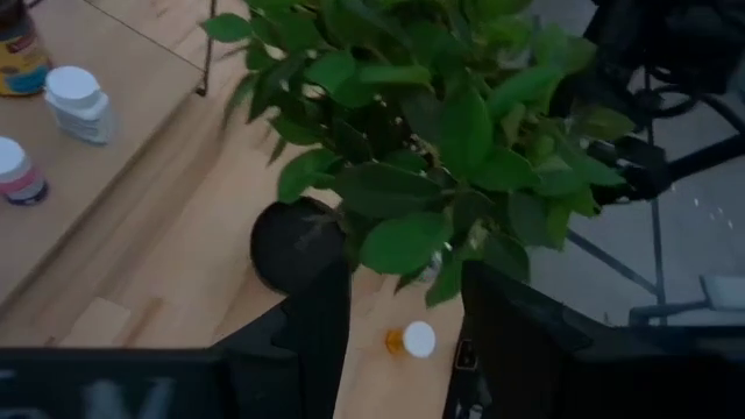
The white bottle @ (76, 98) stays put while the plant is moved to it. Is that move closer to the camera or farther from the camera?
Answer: Farther.
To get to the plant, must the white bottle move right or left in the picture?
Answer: Right.
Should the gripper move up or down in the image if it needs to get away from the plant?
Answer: Down.
